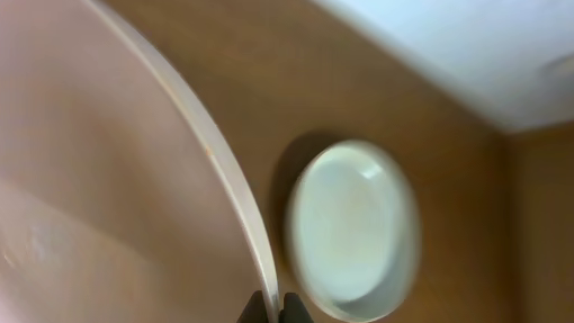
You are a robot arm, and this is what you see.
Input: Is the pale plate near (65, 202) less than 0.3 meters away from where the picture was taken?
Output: Yes
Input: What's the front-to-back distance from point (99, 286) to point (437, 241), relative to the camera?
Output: 0.459 meters
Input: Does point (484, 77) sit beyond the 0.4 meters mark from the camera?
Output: Yes
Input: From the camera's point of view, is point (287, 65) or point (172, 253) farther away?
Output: Point (287, 65)
